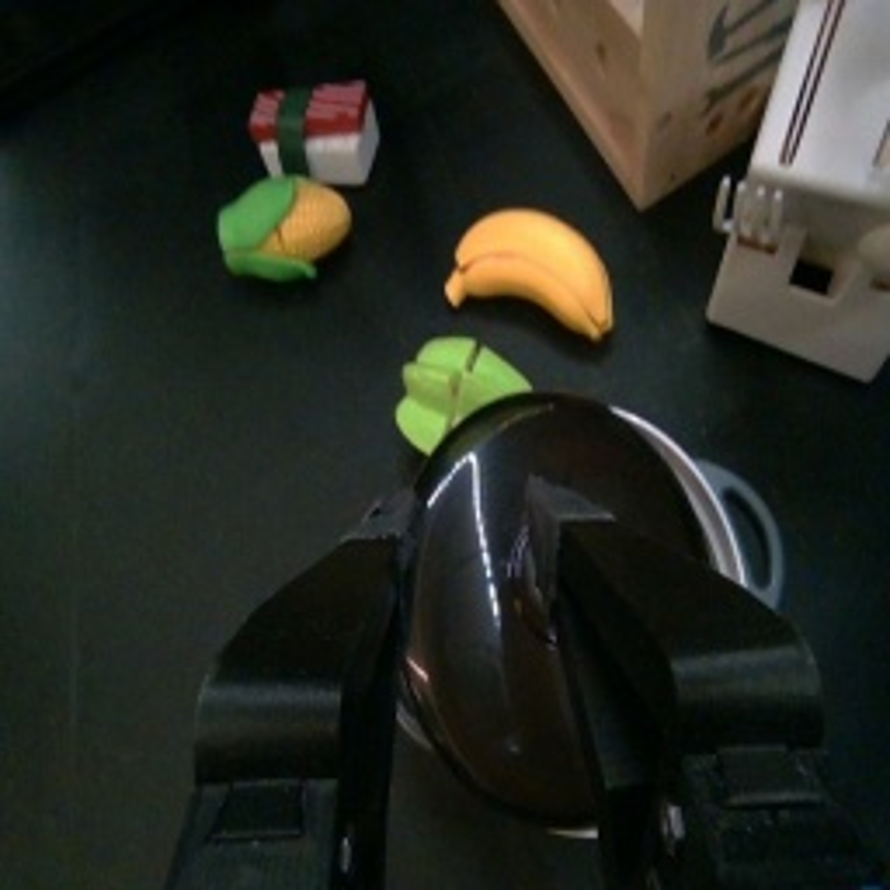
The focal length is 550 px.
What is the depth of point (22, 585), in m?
0.30
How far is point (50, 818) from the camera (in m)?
0.25
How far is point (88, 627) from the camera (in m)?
0.28
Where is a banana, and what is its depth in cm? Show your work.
Pixel: (530, 255)
Opposite edges: (455, 247), (610, 286)
Size in pixels = √((610 - 455)² + (286 - 247)²) = 160 px
Physical size ≈ 8.3 cm
Depth = focal length · physical size / size in pixels = 550 · 8.3 / 160 = 28.5 cm
